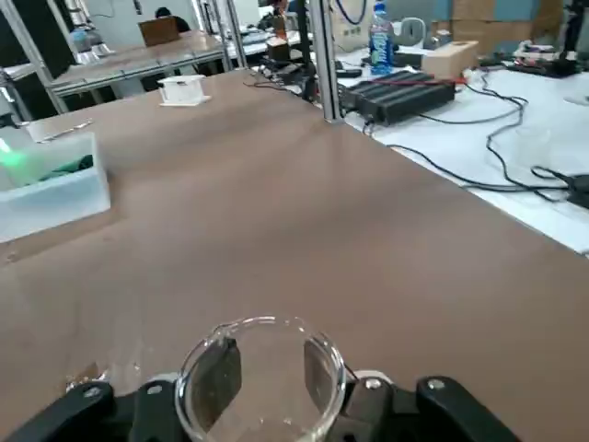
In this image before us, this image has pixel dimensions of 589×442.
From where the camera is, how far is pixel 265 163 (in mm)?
844

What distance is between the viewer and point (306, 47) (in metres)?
1.582

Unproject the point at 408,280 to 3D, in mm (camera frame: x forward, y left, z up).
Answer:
(459, -145, -75)

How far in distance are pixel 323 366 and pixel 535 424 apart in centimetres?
29.0

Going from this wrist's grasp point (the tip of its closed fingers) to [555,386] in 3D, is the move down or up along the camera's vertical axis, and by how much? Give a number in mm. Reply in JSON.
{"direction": "down", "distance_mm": 94}

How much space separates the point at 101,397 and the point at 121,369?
1.255ft

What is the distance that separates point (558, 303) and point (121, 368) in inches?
19.94

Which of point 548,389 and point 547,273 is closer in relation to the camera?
point 548,389

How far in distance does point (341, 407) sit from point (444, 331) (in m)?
0.338

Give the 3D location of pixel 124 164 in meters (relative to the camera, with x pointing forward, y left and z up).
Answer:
(1.007, 0.486, 0.165)

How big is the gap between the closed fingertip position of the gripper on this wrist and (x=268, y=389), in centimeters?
2.2

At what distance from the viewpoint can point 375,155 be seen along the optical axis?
2.559 ft

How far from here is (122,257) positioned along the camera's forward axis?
0.617m

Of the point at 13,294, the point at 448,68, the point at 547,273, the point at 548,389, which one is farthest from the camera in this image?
the point at 448,68

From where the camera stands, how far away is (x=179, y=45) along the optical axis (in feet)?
9.508

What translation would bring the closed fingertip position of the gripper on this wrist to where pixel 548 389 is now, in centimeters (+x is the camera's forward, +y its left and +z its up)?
(16.3, -23.7, -9.7)

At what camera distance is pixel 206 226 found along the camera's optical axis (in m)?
0.656

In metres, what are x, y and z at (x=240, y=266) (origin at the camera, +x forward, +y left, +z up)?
(0.542, 0.084, -0.067)

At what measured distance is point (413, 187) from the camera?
2.103 ft

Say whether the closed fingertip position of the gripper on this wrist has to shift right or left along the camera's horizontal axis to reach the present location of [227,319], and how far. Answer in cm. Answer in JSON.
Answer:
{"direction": "left", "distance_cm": 7.9}

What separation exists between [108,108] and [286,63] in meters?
0.884

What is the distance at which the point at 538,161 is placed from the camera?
2.092 ft

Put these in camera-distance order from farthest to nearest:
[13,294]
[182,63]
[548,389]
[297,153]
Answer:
[182,63]
[297,153]
[13,294]
[548,389]

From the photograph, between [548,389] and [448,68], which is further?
[448,68]

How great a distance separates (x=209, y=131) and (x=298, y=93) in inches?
15.42

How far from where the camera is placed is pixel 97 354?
0.446 metres

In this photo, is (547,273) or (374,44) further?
(374,44)
